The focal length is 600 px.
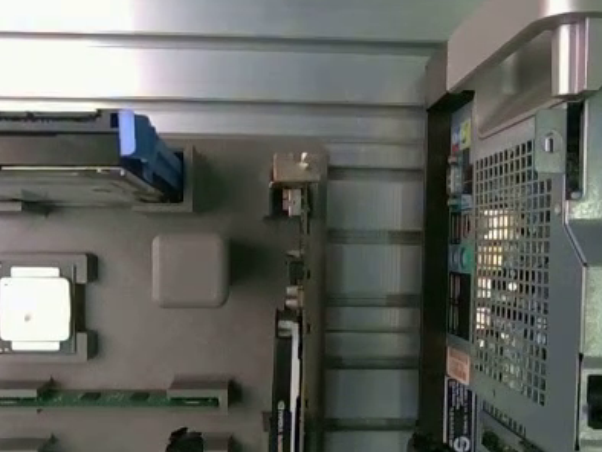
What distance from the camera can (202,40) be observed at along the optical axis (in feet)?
1.254

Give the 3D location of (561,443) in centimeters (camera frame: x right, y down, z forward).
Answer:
(9.9, 8.3, 22.6)

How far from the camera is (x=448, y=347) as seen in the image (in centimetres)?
36.2

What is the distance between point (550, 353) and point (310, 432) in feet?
0.482

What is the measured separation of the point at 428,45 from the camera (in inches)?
15.33

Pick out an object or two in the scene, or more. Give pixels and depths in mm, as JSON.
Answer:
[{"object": "tray", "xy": [251, 200], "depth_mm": 372}, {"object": "gpu", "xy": [284, 399], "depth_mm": 296}]

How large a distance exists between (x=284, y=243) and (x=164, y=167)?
11.2cm

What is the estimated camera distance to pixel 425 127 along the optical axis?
0.375m

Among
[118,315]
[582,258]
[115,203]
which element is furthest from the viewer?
[118,315]

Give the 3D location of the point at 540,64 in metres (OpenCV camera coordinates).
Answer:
(0.098, -0.066, 0.256)

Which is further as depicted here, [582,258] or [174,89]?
[174,89]

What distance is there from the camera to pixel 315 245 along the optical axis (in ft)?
1.225

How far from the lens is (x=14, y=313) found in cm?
34.4

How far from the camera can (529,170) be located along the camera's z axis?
10.53 inches

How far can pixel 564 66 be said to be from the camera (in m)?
0.229

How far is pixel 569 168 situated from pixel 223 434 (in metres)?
0.248

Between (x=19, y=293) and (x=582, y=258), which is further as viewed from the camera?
(x=19, y=293)
